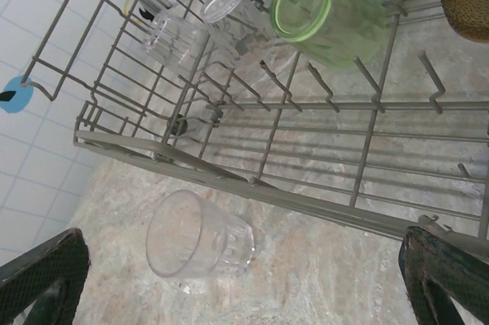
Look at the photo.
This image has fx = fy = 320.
Which border of the frame, right or left, lies furthest from the light green cup? Format: JSON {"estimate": "left"}
After the wrist spins the camera 360 degrees about its viewing axis, where does the light green cup appear, right or left? Format: JSON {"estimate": "right"}
